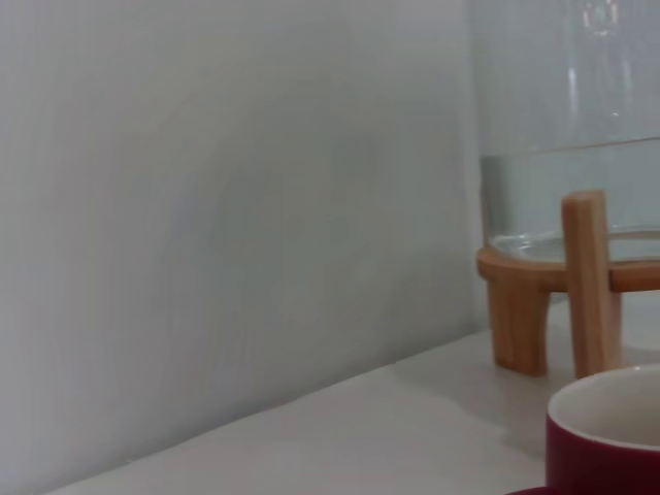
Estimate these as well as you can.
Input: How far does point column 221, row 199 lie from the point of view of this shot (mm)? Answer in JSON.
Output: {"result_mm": 443}
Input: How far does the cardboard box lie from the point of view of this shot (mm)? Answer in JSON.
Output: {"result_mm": null}
